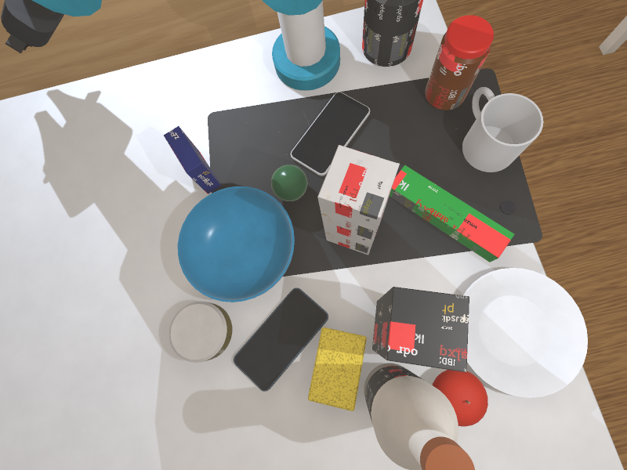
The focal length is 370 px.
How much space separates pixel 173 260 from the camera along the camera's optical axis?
1.942ft

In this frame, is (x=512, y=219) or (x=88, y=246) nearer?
(x=512, y=219)

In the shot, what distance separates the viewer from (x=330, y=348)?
0.502 m

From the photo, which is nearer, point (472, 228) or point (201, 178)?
point (472, 228)

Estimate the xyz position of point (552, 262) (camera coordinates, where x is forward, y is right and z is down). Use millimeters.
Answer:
(1424, 923, 104)

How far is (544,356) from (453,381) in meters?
0.150

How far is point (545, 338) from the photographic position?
51.5 cm

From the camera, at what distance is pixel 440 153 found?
599mm

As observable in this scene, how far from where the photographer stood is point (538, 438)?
48.9 centimetres

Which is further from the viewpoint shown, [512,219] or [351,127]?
[351,127]

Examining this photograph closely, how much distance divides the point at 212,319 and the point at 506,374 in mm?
413

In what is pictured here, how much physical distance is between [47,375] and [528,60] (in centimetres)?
200.5

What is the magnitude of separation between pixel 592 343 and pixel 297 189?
1.381 meters

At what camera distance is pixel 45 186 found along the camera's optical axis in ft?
2.117

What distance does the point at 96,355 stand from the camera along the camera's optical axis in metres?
0.564

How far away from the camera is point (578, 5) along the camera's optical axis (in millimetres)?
1695

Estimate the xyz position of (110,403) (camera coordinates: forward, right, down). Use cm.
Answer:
(54.5, -30.0, 24.8)
